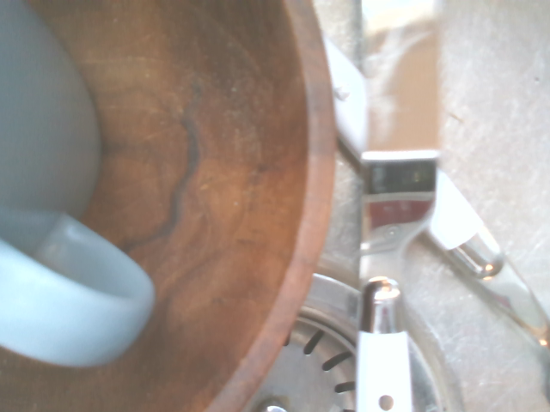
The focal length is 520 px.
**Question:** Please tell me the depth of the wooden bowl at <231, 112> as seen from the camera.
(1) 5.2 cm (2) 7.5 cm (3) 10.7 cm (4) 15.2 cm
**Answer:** (4) 15.2 cm

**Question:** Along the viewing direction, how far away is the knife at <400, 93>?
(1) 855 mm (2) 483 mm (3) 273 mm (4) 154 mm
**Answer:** (4) 154 mm

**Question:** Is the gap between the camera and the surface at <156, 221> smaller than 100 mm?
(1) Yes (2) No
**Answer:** (2) No

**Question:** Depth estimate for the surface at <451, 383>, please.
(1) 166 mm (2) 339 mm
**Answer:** (1) 166 mm

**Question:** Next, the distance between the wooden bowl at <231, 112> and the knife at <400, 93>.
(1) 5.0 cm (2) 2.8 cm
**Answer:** (1) 5.0 cm

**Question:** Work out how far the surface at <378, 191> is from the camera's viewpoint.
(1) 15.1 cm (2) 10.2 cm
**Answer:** (1) 15.1 cm

